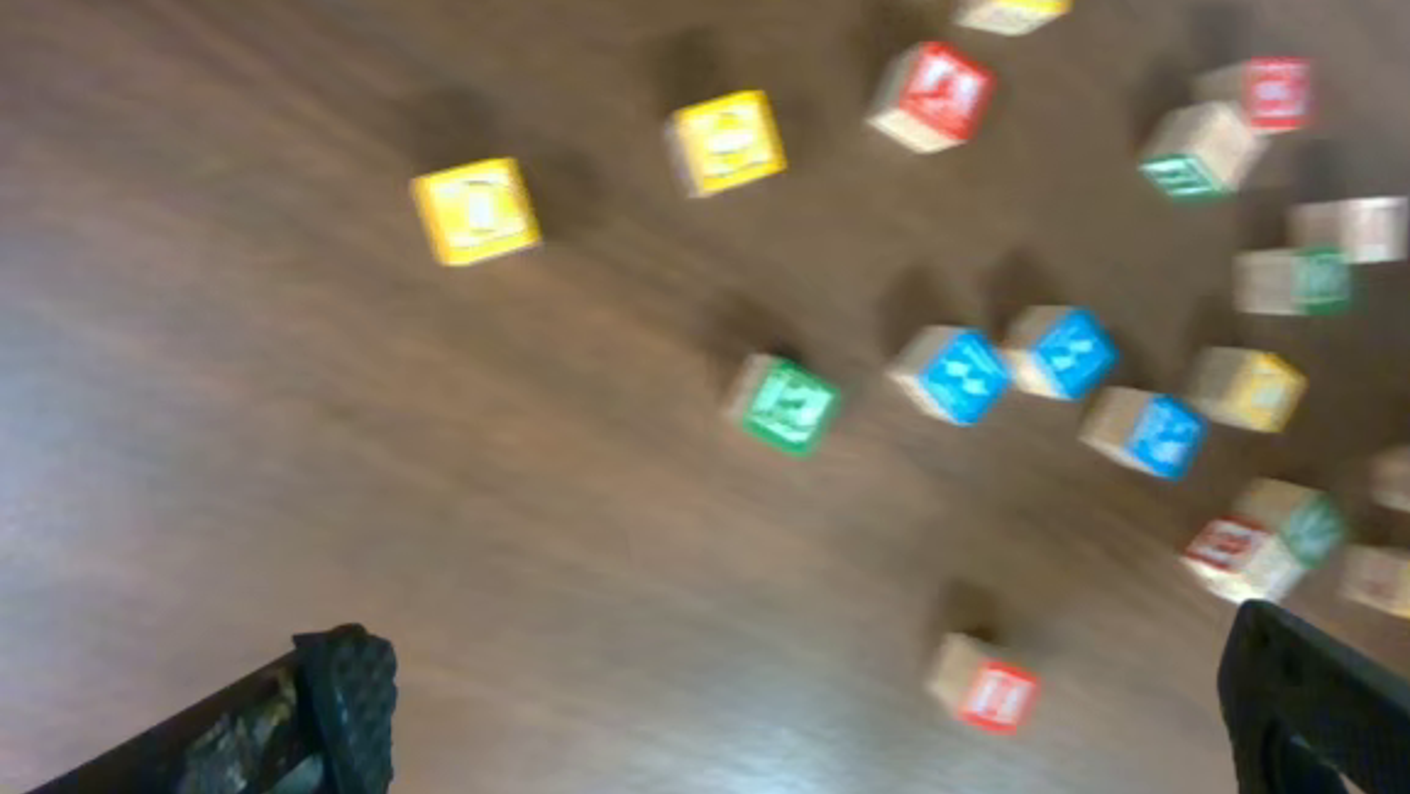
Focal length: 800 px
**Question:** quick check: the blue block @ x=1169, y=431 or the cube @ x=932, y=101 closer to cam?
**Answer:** cube

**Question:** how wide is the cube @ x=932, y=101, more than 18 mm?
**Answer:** yes

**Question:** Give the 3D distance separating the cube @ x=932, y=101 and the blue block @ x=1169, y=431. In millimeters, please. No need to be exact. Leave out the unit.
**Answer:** 183

